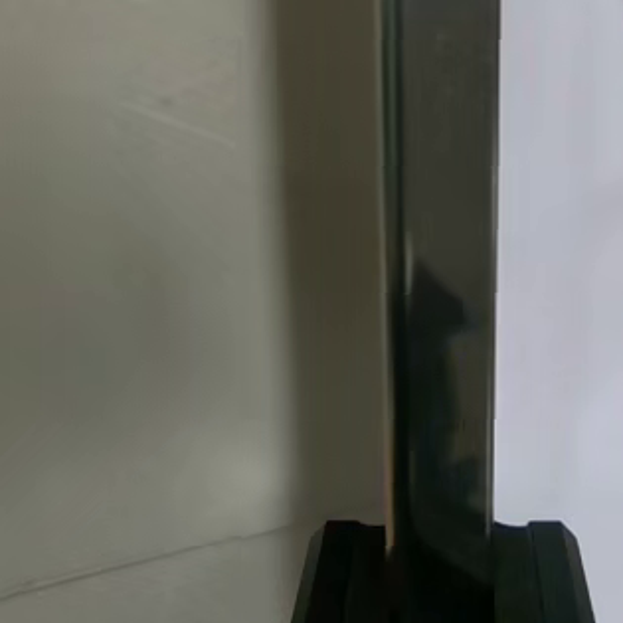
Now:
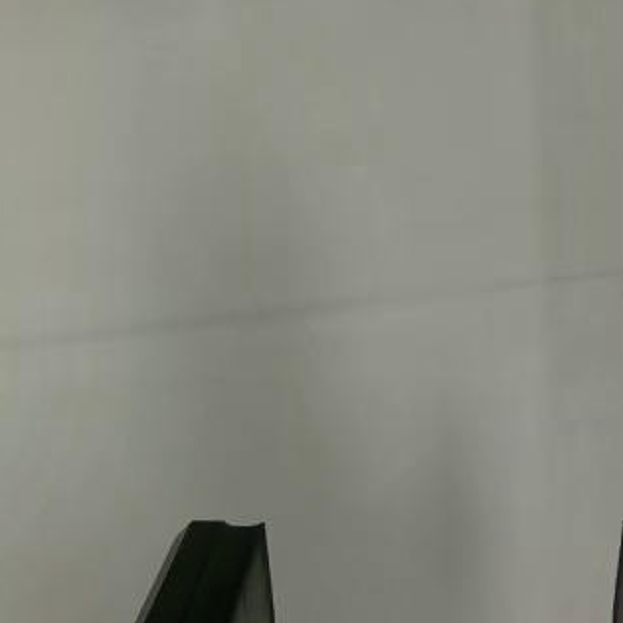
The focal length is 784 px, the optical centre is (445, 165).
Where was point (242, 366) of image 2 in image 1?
out of view
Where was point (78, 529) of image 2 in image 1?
out of view
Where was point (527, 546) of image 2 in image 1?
out of view
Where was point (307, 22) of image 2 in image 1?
out of view
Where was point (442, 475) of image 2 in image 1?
out of view
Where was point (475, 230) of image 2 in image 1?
out of view
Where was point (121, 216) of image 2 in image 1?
out of view
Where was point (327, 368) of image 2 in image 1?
out of view
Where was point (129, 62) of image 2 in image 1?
out of view
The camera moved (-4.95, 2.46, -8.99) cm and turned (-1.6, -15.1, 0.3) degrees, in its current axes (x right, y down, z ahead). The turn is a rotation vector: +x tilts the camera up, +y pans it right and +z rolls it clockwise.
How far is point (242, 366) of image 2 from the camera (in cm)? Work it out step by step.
In image 1: out of view, so can't triangulate
Depth ≈ 20.0 cm
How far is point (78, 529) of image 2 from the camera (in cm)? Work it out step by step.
In image 1: out of view, so can't triangulate
Depth ≈ 20.7 cm
